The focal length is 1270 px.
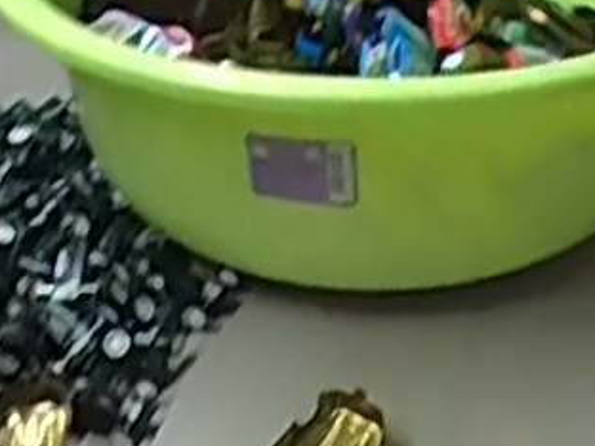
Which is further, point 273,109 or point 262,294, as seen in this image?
point 262,294

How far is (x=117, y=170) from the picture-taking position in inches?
20.30

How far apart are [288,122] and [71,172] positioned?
0.198m

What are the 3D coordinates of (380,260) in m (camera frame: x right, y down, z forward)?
(0.032, 0.014, 0.484)

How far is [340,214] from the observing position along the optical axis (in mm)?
467

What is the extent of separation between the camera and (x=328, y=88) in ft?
1.380

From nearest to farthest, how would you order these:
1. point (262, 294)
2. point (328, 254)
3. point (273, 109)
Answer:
point (273, 109)
point (328, 254)
point (262, 294)

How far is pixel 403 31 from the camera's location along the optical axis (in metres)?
0.483

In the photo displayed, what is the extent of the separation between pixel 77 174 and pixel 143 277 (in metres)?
0.087

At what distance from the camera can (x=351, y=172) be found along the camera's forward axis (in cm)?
45.1

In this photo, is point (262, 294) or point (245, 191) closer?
point (245, 191)

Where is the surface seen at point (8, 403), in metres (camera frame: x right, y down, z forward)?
(-0.104, 0.065, 0.462)

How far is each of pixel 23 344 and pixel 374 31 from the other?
177 millimetres

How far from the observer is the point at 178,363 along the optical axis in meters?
0.499

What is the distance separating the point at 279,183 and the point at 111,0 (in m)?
0.125

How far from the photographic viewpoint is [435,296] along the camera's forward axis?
0.525 m

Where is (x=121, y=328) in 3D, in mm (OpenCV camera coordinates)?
(-67, 40, 483)

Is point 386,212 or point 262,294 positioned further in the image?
point 262,294

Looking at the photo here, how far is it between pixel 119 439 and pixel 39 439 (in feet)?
0.097

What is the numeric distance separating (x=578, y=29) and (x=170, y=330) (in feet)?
0.793

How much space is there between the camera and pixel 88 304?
0.498 m

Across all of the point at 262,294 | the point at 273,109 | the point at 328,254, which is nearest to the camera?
the point at 273,109

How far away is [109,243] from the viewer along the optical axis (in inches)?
21.87
